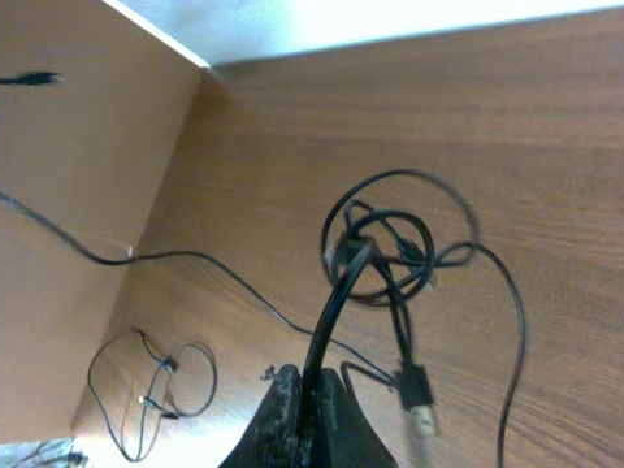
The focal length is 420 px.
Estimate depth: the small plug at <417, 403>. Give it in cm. 41.6
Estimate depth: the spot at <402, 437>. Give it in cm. 41.7
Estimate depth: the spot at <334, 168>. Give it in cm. 57.6
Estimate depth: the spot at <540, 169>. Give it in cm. 40.4
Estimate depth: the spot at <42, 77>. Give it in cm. 71.2
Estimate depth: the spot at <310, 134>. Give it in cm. 62.9
